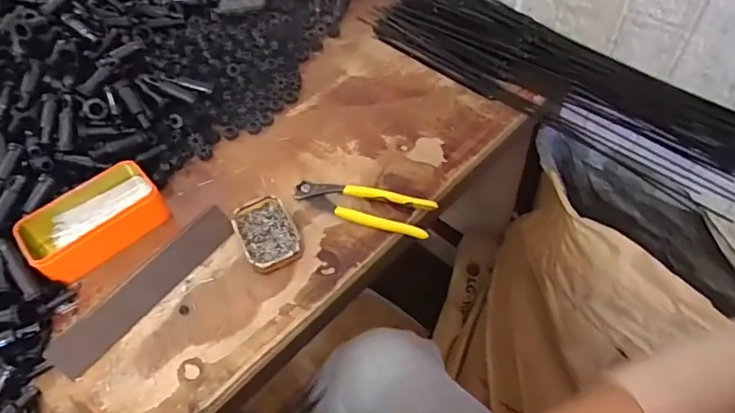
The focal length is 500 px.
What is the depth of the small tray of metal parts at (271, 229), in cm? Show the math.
Opposite edges: (251, 200), (281, 266)
Real size parallel to the image plane: about 8.1 cm
Size in pixels = sqrt((281 - 251)^2 + (266 - 200)^2) = 72 px
Distance = focal length * real size / size in pixels = 500 * 8.1 / 72 = 56.2 cm
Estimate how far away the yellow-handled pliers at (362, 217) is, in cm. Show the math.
Opposite edges: (296, 198), (426, 230)
Real size parallel to the image plane: about 15.4 cm
Size in pixels = sqrt((426 - 296)^2 + (230 - 198)^2) = 134 px
Distance = focal length * real size / size in pixels = 500 * 15.4 / 134 = 57.5 cm
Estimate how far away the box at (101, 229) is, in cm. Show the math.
Opposite edges: (27, 261), (157, 187)
Real size parallel to the image plane: about 17.1 cm
Size in pixels = sqrt((157 - 27)^2 + (261 - 187)^2) = 150 px
Distance = focal length * real size / size in pixels = 500 * 17.1 / 150 = 57.0 cm
